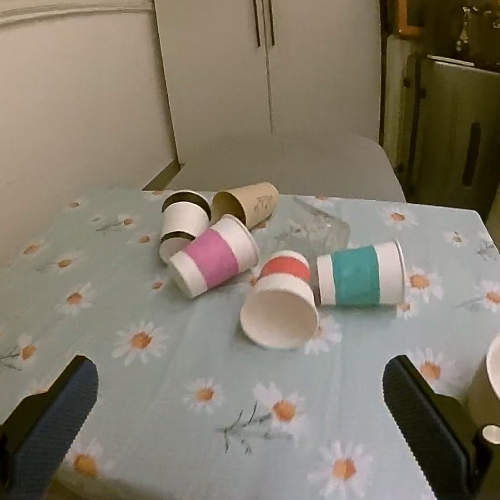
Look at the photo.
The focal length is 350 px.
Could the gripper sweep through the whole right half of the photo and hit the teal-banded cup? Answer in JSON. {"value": "yes"}
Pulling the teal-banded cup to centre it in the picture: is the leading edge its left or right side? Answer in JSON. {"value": "left"}
